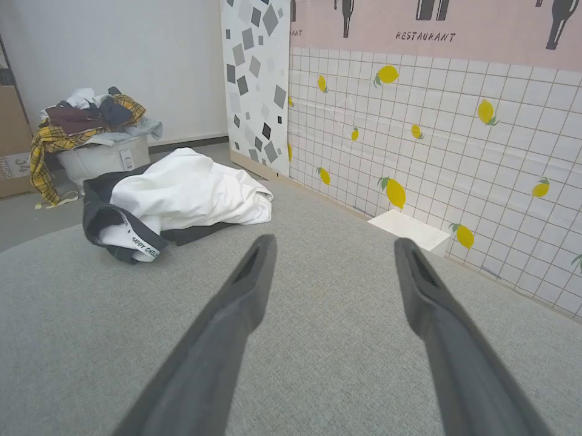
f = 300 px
> How far away from the viewer does the garment located at 172,197 sit, in centimetres?
Its depth is about 38cm.
> Checking: how far is the surface at 541,340 from the garment located at 172,197, in centimetres?
About 44cm.
> Can you tell how far the surface at 522,323 is from the camera, in centimetres?
Close to 29cm.
> How far into the scene is the surface at 250,51, counting from the camera, in centimetres?
The surface at 250,51 sits about 136cm away.
> Is the surface at 555,44 out past 30cm from the camera?
Yes.
